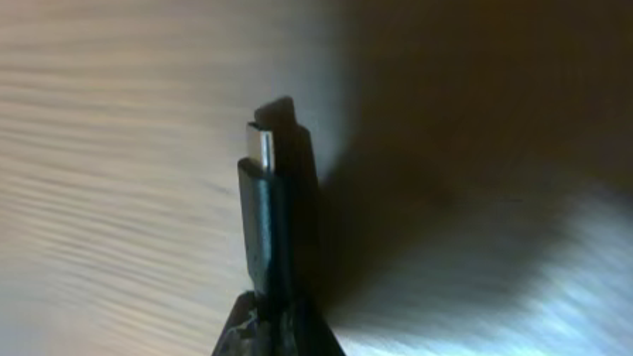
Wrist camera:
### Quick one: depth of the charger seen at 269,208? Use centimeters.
About 7.9 centimeters

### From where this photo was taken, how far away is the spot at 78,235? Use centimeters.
About 11.6 centimeters

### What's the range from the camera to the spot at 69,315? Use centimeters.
About 14.1 centimeters

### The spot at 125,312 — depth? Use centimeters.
About 12.7 centimeters

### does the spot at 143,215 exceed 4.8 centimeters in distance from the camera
Yes

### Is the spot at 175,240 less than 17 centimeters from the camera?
Yes

